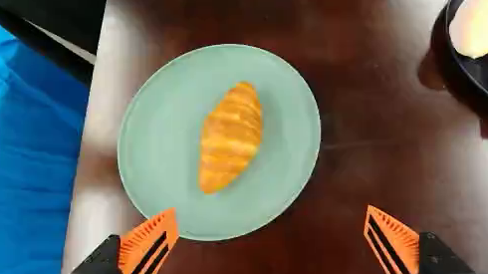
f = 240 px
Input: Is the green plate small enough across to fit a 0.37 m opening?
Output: Yes.
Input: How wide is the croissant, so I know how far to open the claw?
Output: I'd put it at 0.067 m.
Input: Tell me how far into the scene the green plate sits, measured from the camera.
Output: The depth is 0.310 m.
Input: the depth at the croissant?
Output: The camera is 0.261 m from the croissant.
